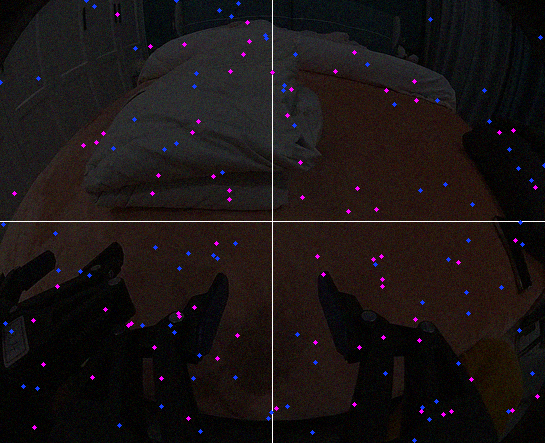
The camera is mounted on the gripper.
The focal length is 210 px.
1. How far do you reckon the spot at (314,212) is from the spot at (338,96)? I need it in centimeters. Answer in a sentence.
The spot at (314,212) and the spot at (338,96) sit about 47.5 centimetres from each other.
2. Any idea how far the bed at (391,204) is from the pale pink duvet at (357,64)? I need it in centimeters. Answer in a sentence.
The real-world distance between the bed at (391,204) and the pale pink duvet at (357,64) is approximately 79.7 centimetres.
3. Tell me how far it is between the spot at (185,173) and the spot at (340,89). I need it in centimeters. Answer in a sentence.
The spot at (185,173) and the spot at (340,89) sit about 64.6 centimetres from each other.
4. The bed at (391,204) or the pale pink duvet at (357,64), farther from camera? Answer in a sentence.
Comparing the pale pink duvet at (357,64) and the bed at (391,204), the more distant object is the pale pink duvet.
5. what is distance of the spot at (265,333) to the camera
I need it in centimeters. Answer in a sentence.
The distance between the lens and the spot at (265,333) is 15.6 centimetres.
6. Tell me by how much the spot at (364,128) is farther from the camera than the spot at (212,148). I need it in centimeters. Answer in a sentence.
Taking the spot at (212,148) as the reference, the spot at (364,128) is farther away by 21.6 centimetres.
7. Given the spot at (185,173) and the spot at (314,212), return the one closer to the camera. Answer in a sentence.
The spot at (185,173) and the spot at (314,212) differ in depth, and the closer of them is the spot at (185,173).
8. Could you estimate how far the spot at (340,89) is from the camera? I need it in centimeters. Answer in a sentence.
The estimated depth of the spot at (340,89) from the camera is 58.1 centimetres.
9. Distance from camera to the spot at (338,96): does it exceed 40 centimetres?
Yes
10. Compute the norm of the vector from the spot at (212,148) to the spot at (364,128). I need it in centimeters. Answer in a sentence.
A straight line from the spot at (212,148) to the spot at (364,128) would be 35.7 centimetres long.
